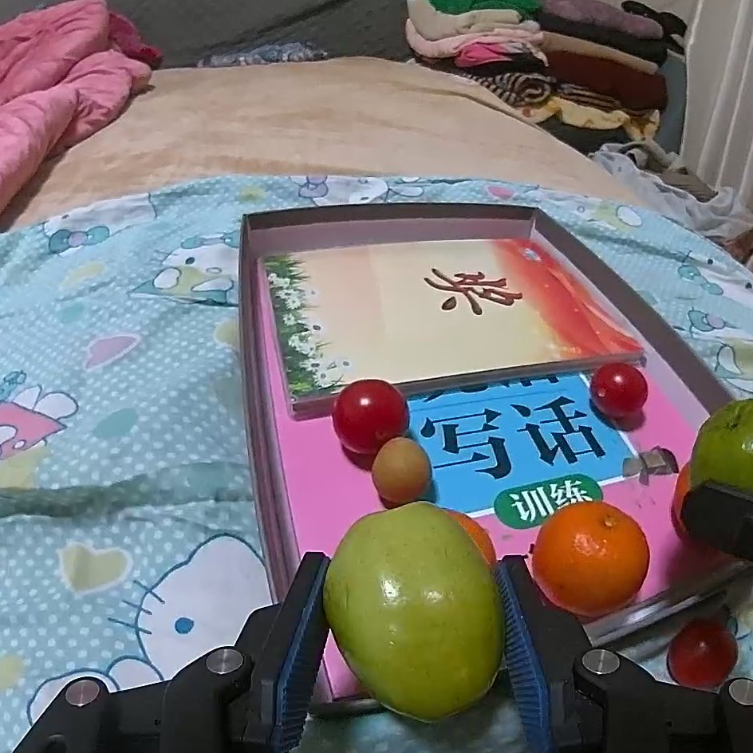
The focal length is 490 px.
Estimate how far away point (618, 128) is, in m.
1.346
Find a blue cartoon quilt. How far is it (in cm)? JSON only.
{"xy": [30, 454], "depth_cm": 16.6}
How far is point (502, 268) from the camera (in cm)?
31.3
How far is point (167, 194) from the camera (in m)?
0.336
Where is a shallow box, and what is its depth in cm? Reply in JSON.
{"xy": [251, 341], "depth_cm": 22.0}
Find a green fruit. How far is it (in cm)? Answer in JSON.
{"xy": [414, 608], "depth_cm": 9.2}
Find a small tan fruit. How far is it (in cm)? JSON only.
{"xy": [402, 470], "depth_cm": 18.0}
